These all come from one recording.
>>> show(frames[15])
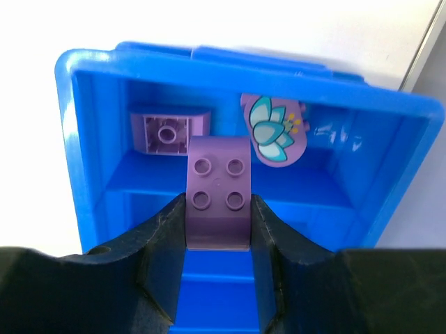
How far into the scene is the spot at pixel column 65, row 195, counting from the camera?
25.4 centimeters
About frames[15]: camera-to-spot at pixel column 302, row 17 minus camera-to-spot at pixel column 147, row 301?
11.8 centimeters
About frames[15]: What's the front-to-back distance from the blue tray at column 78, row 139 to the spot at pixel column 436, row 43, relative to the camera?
7.2 centimeters
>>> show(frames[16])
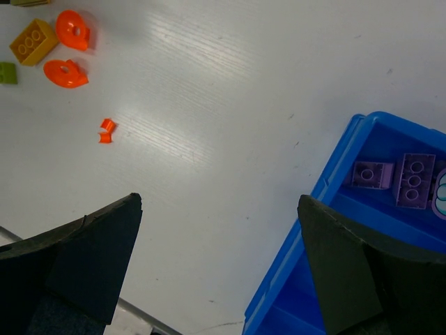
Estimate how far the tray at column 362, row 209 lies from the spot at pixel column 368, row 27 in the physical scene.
20.3 centimeters
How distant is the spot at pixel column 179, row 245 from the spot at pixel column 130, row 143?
17.2 centimeters
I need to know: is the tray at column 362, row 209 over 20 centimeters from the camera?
yep
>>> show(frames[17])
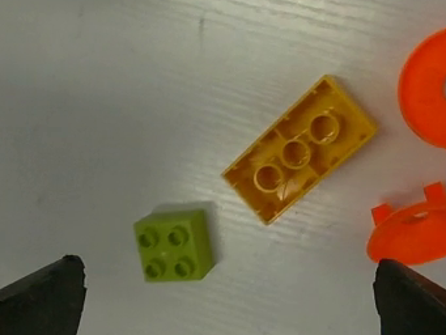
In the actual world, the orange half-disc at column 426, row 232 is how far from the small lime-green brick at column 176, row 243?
11.6 centimeters
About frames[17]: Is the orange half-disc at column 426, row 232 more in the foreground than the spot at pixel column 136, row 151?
yep
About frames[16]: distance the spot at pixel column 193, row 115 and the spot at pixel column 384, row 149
24.5 centimeters
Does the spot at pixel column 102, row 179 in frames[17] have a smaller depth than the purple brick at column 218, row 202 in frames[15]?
nope
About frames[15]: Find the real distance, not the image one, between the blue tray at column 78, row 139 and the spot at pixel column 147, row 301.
9.7 centimeters
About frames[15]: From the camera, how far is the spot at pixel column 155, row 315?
8.2 centimeters
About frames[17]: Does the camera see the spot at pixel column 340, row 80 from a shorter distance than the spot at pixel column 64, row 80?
yep
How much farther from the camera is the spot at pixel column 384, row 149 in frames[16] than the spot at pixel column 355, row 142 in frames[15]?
11.3 centimeters
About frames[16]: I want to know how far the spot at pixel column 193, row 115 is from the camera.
37.4 centimeters
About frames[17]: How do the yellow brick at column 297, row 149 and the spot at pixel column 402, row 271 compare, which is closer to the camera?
the spot at pixel column 402, row 271
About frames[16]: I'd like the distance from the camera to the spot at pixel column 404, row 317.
6.3 centimeters
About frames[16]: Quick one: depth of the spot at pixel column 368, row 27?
30.5 centimeters
